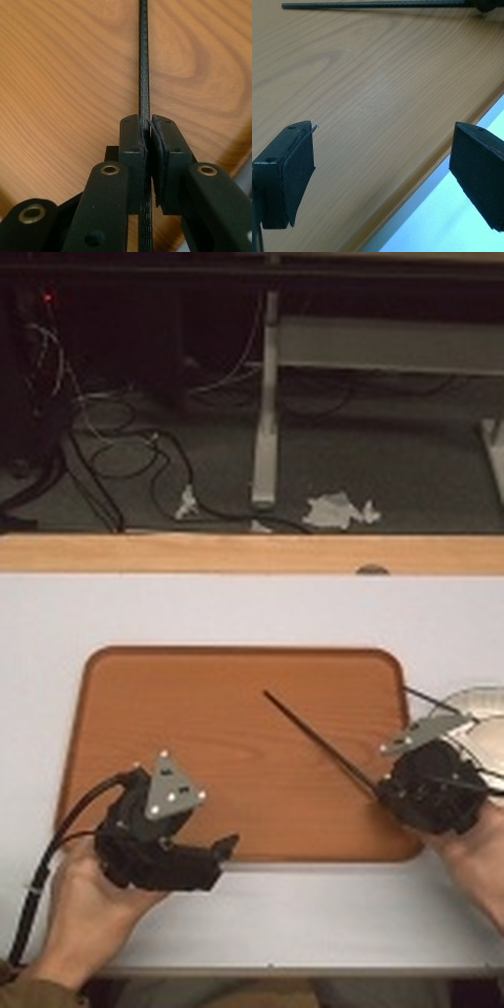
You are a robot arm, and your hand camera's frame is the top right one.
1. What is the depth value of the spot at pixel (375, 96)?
17.8 centimetres
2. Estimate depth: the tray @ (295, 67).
18.6 centimetres
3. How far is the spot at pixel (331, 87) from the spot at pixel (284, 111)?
4.1 centimetres
